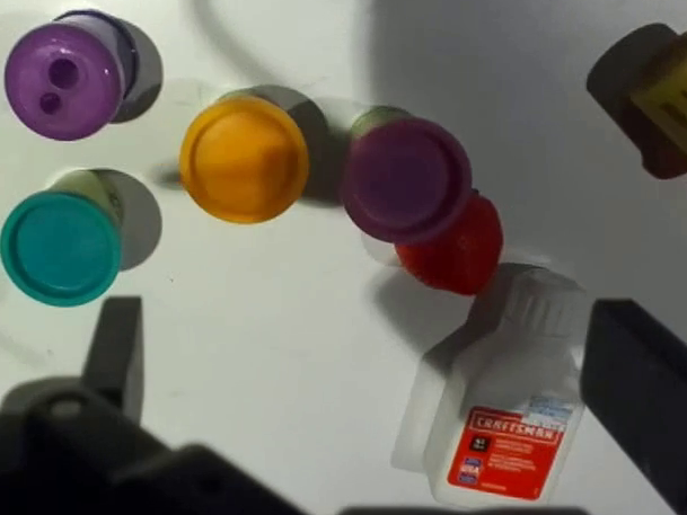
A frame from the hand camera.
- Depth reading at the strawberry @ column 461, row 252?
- Approx. 35.1 cm.
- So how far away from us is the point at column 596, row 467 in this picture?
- Approx. 46.0 cm.
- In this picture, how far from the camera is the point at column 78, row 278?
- Approx. 33.7 cm.
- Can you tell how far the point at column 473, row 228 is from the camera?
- Approx. 34.8 cm.
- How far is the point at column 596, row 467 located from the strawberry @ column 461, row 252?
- Approx. 17.3 cm.
